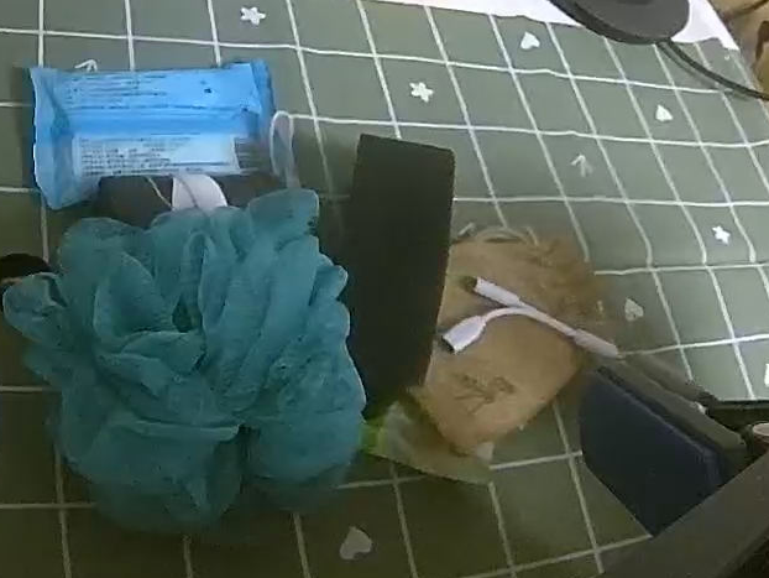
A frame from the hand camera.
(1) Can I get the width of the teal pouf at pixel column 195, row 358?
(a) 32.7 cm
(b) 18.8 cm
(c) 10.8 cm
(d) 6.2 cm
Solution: (c)
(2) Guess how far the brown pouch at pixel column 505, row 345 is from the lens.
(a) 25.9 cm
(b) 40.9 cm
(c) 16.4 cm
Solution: (b)
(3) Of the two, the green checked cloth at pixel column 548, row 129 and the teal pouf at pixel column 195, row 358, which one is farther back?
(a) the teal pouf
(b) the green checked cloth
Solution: (b)
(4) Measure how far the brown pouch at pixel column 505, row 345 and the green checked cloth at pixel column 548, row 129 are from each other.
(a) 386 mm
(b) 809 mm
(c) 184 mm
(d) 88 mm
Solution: (c)
